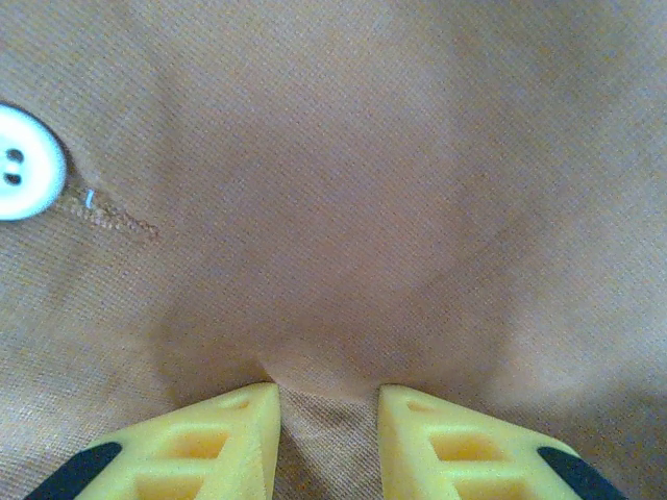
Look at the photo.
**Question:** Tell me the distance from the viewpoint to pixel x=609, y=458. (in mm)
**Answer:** 94mm or so.

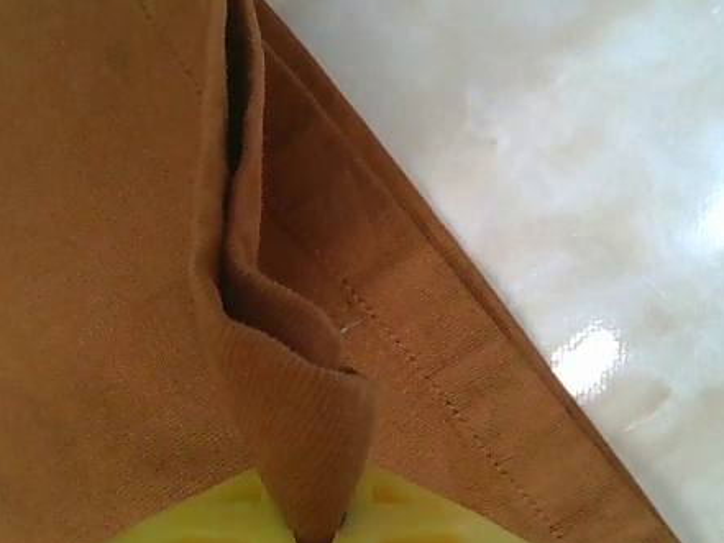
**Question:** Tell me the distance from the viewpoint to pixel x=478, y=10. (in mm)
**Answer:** 127mm or so.

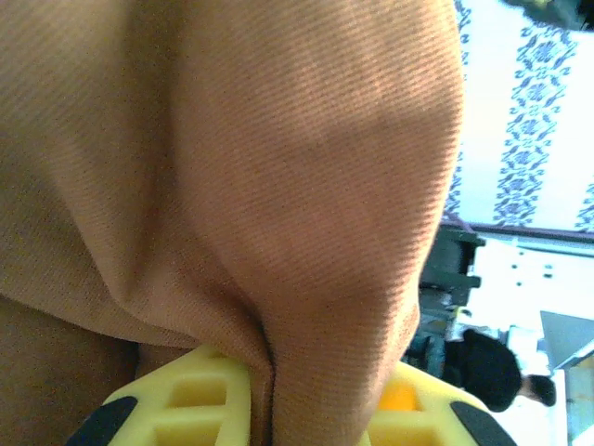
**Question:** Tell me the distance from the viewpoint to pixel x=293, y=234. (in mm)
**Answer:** 60mm or so.

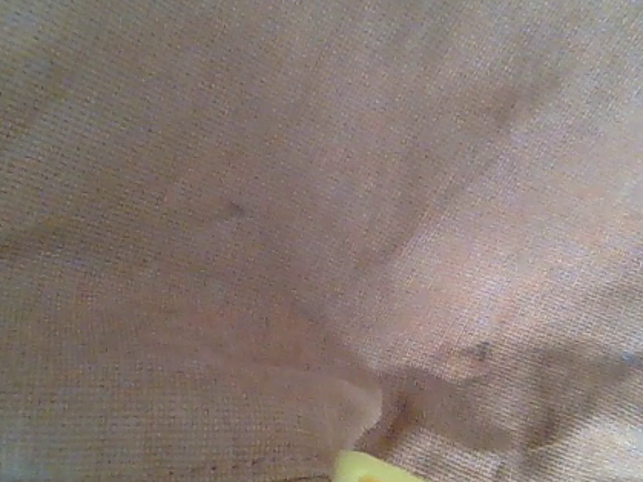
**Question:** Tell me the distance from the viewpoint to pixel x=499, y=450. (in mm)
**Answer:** 114mm or so.

